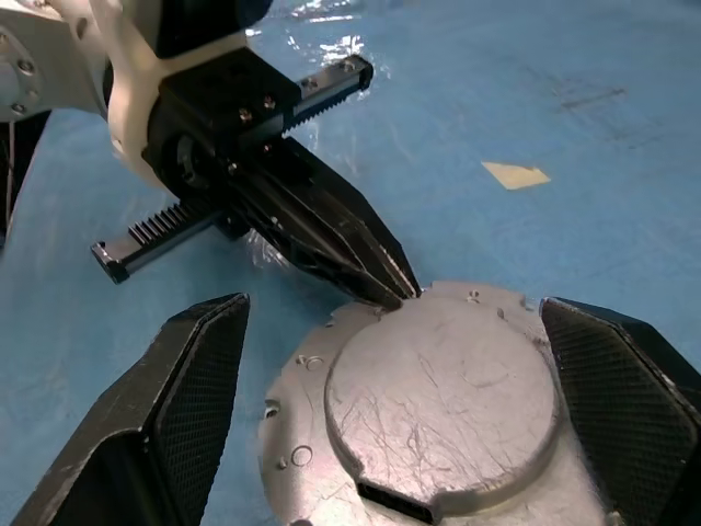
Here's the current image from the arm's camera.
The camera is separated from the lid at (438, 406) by 9 centimetres.
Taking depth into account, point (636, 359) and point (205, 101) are 13 centimetres apart.
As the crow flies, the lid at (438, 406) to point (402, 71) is 33 centimetres.
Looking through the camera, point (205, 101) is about 14 centimetres away.
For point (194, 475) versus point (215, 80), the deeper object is point (215, 80).
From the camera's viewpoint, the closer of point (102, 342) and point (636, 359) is point (636, 359).
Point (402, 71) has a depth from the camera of 36 centimetres.
